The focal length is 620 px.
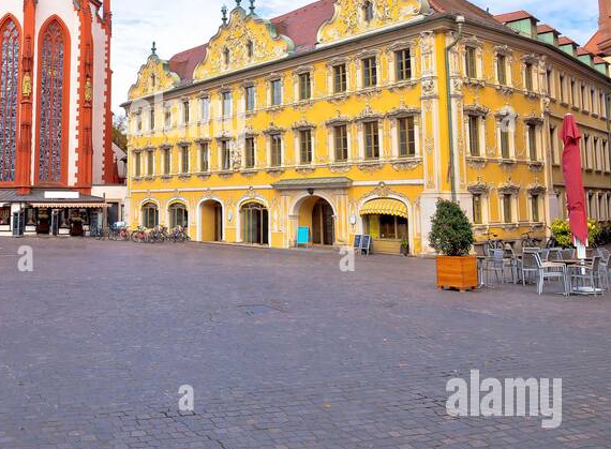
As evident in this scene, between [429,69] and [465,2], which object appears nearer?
[429,69]

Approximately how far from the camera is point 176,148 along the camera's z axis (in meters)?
43.4

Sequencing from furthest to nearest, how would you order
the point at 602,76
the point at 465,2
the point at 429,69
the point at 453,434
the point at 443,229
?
1. the point at 602,76
2. the point at 465,2
3. the point at 429,69
4. the point at 443,229
5. the point at 453,434

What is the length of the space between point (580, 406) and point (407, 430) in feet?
6.44

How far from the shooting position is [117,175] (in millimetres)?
60331

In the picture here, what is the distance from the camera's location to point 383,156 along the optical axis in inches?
1233

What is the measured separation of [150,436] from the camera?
4.94m

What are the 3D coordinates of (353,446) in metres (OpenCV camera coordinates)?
(0.31, 1.68, 5.07)

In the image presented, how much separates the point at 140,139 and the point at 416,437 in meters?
44.5

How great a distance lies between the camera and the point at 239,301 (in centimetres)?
1298

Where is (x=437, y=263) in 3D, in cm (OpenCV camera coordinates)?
(305, 86, 1612)

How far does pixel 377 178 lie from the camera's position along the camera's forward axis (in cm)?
3156

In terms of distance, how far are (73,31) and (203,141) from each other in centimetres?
2551

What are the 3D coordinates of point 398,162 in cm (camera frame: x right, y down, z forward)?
(414, -310, 3066)

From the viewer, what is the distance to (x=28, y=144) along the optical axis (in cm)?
5302

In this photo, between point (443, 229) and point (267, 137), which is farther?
point (267, 137)

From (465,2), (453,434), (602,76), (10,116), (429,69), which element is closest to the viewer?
(453,434)

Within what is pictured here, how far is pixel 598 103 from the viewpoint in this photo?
1725 inches

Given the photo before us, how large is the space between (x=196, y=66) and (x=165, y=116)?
171 inches

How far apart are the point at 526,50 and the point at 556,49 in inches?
155

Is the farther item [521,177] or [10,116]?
[10,116]

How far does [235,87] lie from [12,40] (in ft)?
97.5

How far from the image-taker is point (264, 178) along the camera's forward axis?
37.0 metres
